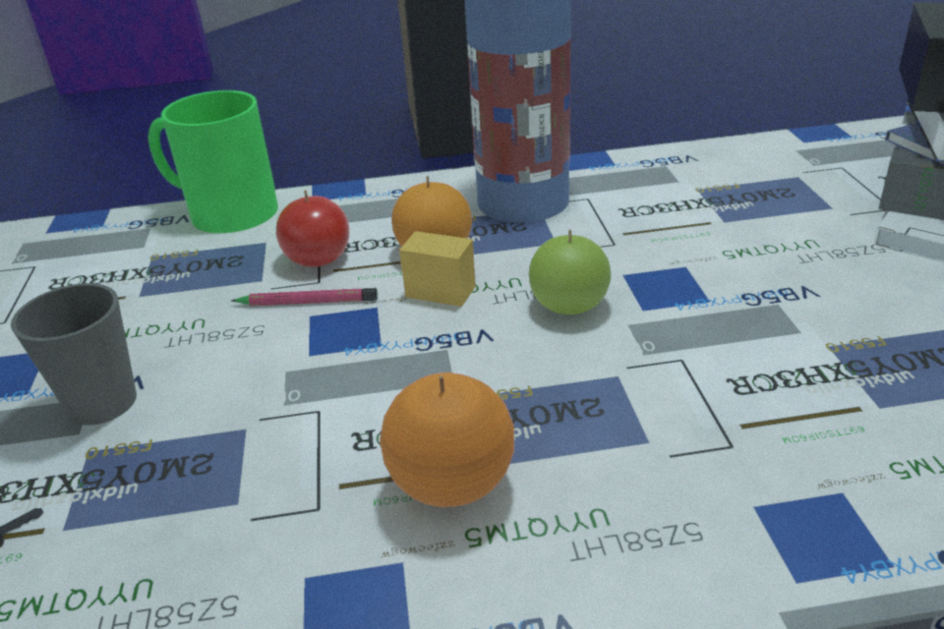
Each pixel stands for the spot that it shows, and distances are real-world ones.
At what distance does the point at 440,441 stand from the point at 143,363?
29.1cm

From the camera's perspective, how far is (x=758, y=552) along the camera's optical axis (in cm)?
45.5

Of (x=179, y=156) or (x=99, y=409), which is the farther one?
(x=179, y=156)

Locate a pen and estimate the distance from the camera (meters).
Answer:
(309, 297), 0.676 meters

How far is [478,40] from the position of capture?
69.4cm

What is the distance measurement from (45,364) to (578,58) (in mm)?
3090

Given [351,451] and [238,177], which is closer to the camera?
[351,451]

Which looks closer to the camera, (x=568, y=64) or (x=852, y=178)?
(x=568, y=64)

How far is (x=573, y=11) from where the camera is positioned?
390.7 cm

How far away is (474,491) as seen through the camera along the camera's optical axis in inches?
18.33

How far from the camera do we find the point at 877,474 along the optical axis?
0.50 m

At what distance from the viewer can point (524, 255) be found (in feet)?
2.38

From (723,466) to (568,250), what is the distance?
0.19 m

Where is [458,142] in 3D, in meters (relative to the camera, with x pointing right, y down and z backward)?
(-0.042, -0.537, -2.638)

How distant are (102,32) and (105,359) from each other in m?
3.15

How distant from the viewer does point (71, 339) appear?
1.723 ft

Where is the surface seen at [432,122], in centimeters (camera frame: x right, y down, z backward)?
(-12.2, -59.1, -258.7)

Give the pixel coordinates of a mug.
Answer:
[217, 160]

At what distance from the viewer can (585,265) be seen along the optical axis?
0.61 m
